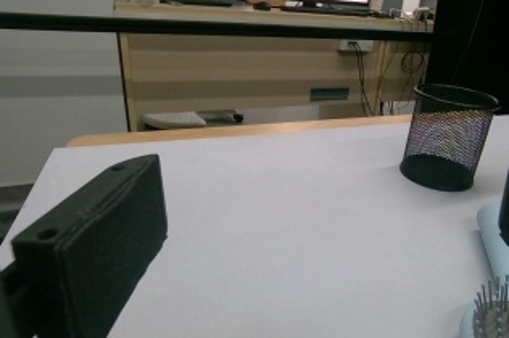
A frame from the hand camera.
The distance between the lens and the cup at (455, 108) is 342 millimetres.
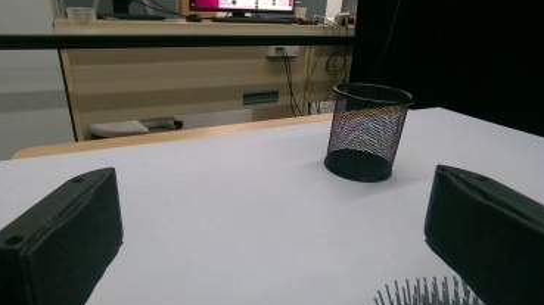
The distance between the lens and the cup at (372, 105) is 334 millimetres.
